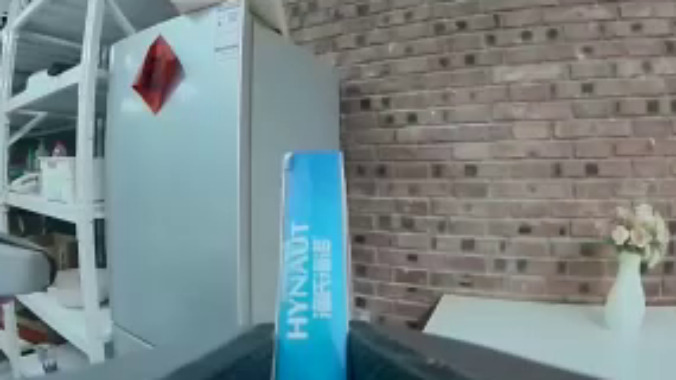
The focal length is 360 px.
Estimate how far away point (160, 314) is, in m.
0.829
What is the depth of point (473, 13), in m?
1.063
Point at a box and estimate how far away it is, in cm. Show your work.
Pixel: (309, 290)
Edges: (278, 300), (347, 300)
Span in the image = 347 - 278 = 69 px
True span ≈ 2.2 cm
Distance = focal length × true span / span in the image = 360 × 2.2 / 69 = 11.5 cm
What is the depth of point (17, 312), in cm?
154.8
